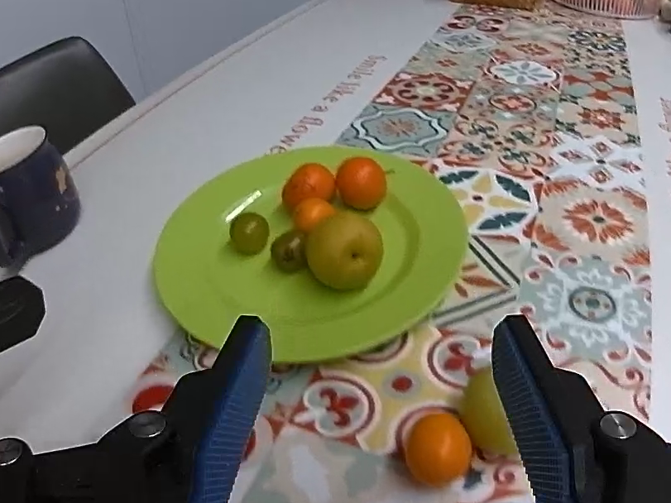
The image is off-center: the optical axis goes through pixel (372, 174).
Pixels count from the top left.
Query: Taking the camera as the origin, where is the large green apple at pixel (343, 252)? Express it as x, y, z in cm along x right, y down, z forward.
Result: [-2.3, 3.8, 30.3]
Query: Give the position of the tangerine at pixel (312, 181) in the camera frame (x right, y down, z forward), in cm.
Result: [-5.0, -0.6, 36.9]
